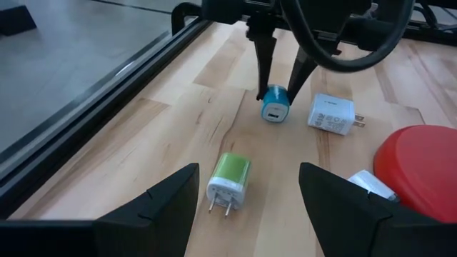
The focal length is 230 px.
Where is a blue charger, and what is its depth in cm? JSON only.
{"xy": [273, 105], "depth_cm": 25.1}
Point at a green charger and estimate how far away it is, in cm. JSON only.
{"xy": [228, 178], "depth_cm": 17.4}
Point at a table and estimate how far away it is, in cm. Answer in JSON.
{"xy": [178, 135], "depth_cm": 24.3}
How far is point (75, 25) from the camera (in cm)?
234.3
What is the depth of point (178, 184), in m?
0.080
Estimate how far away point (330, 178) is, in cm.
8.6
